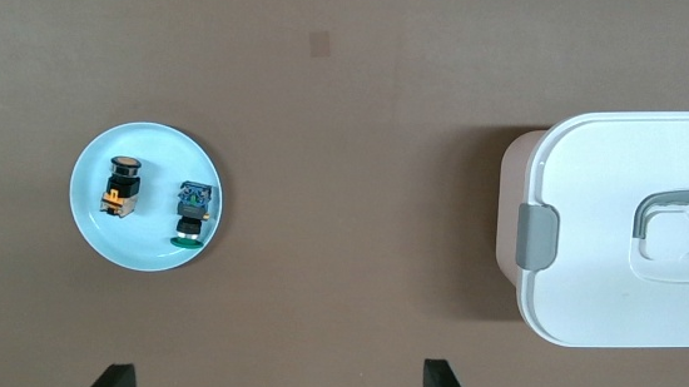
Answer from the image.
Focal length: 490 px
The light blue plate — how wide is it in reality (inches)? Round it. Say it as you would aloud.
seven inches

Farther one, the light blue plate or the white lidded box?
the light blue plate

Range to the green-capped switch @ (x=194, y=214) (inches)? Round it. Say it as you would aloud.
twenty-three inches

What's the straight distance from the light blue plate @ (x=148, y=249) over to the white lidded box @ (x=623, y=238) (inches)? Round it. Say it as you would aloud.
twenty-one inches

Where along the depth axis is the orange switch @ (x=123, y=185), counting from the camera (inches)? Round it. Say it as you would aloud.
twenty-two inches

